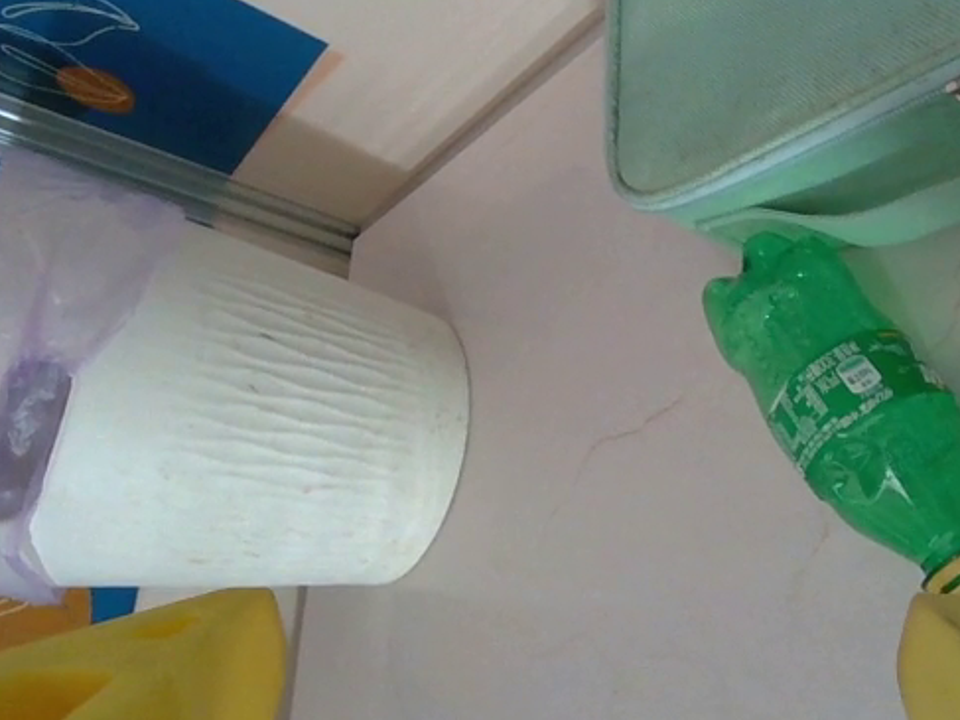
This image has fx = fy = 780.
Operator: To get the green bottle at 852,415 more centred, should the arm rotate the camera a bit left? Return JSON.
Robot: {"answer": "no"}
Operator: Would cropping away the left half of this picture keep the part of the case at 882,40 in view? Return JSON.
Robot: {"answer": "yes"}
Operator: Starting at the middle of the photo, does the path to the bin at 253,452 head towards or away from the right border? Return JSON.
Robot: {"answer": "away from"}
